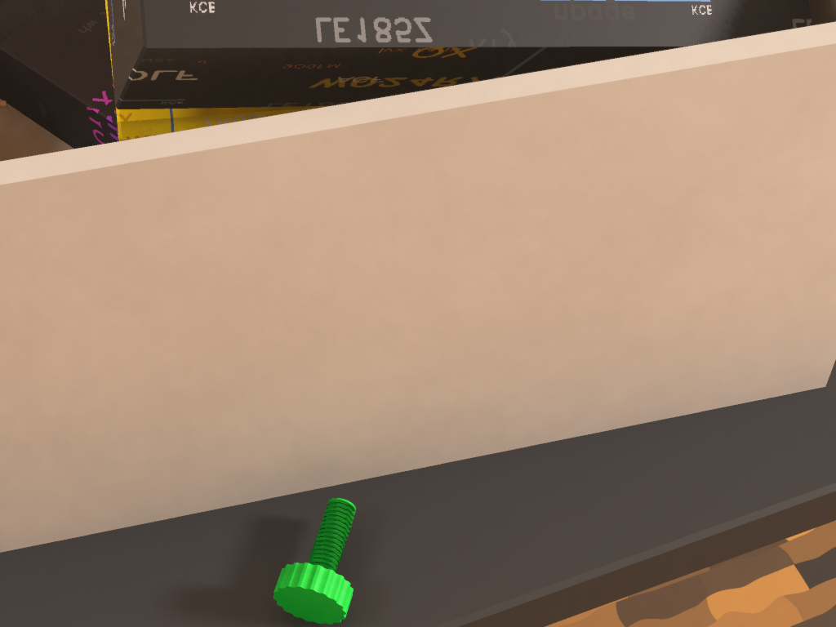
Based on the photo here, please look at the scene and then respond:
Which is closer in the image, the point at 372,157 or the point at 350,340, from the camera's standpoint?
the point at 372,157

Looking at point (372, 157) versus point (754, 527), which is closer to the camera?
point (372, 157)

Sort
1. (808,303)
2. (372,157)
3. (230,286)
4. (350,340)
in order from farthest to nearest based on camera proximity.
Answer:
(808,303)
(350,340)
(230,286)
(372,157)

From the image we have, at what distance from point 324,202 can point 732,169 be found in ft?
0.387

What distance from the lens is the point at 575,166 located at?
15.63 inches

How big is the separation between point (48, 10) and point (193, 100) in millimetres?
195

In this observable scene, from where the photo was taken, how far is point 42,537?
0.483 meters

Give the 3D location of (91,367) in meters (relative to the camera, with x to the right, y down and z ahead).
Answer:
(-0.094, 0.016, 0.418)

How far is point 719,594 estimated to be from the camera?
1.374m

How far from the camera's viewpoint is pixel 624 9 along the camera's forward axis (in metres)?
0.411

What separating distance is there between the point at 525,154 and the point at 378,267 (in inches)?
2.15

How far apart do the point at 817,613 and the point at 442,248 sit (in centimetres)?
106.0

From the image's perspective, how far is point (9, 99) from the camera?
604mm

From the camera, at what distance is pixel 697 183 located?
1.361ft

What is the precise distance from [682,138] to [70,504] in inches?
8.94

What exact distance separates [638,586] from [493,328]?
115 mm

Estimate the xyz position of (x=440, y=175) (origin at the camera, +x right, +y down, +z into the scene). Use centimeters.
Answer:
(0.6, -3.7, 38.8)

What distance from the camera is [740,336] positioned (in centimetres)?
48.3

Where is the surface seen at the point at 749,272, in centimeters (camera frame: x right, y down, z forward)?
(10.4, -1.3, 45.5)

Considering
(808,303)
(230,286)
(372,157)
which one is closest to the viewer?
(372,157)

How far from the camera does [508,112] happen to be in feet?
1.229

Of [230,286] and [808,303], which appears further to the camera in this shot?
[808,303]

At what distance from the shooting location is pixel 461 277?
424 millimetres
